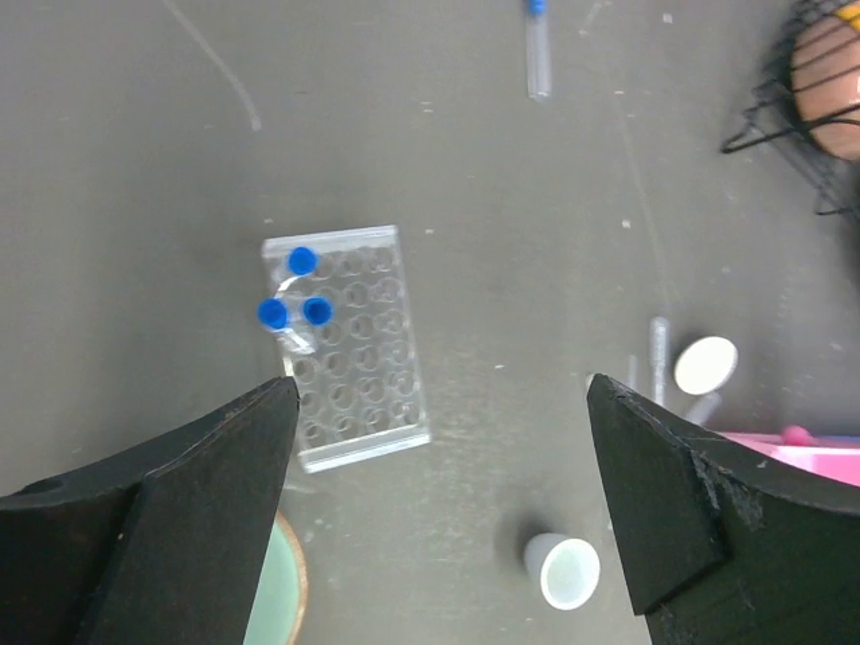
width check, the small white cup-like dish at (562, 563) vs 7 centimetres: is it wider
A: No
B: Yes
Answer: A
